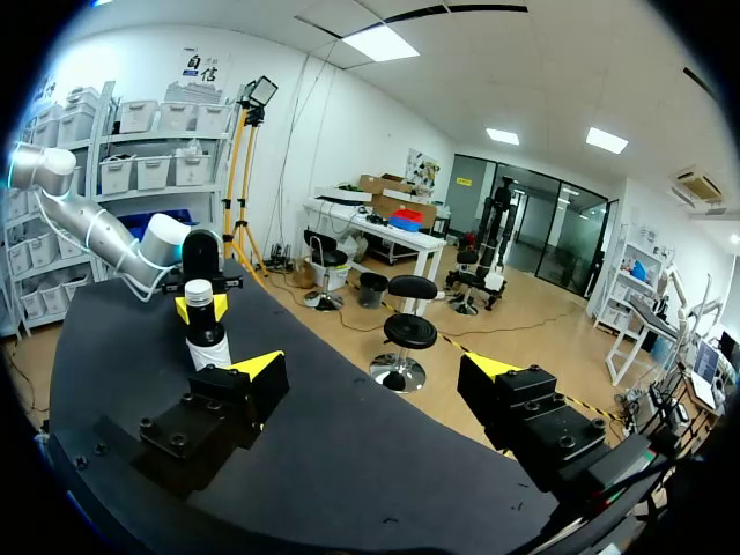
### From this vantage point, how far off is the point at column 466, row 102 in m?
approximately 2.62 meters

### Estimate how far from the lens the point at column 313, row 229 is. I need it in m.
approximately 2.72 meters

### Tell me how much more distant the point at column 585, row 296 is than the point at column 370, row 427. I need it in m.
approximately 3.58 meters

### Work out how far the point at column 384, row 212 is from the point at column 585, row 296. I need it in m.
approximately 4.80 meters

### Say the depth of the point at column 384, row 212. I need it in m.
approximately 3.12 meters

